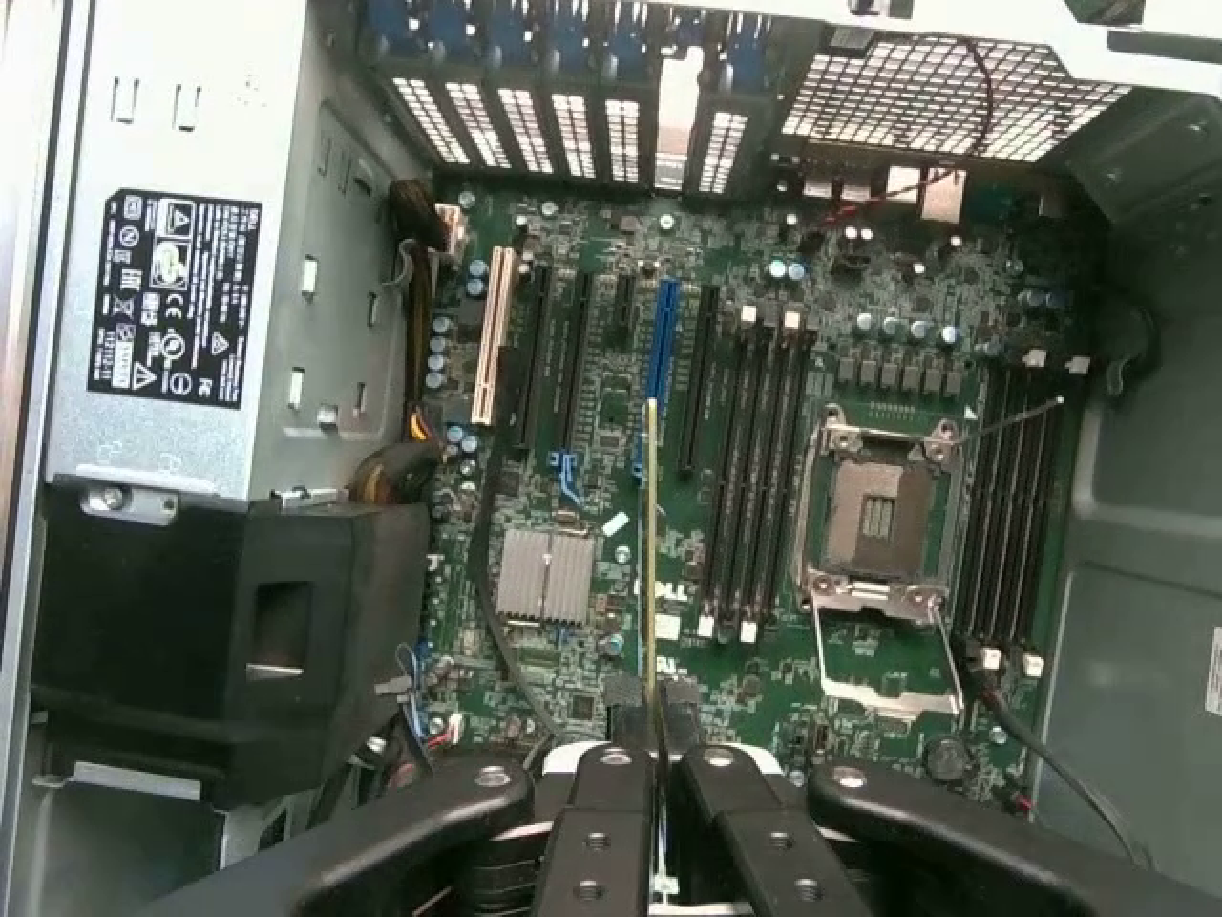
**Question:** What would you say the width of the silver heatsink at 547,575 is, in mm? Reply in plain English.
**Answer:** It measures about 45 millimetres.

**Question:** Please give distance of the green motherboard at 764,574 from the silver heatsink at 547,575. I need it in mm. Reply in plain English.
**Answer:** I get 107 millimetres.

**Question:** If you measured straight from the grey power supply at 182,287 to the empty metal processor socket at 883,520 with a ruler, what would you get, in mm? Reply in plain English.
**Answer:** About 310 millimetres apart.

